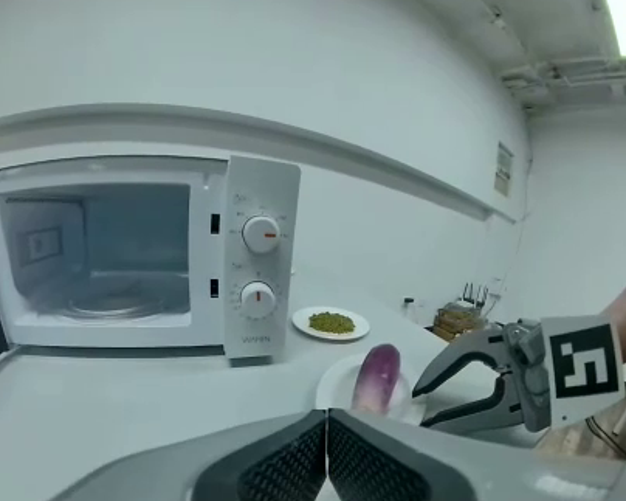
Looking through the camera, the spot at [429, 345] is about 393 millimeters away.
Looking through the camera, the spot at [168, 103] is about 1006 millimeters away.
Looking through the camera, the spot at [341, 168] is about 1553 millimeters away.
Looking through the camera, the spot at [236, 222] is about 255 millimeters away.
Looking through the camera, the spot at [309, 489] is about 66 millimeters away.
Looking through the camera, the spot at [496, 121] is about 1992 millimeters away.
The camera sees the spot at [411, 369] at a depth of 281 millimeters.
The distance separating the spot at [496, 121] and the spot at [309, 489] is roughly 3113 millimeters.
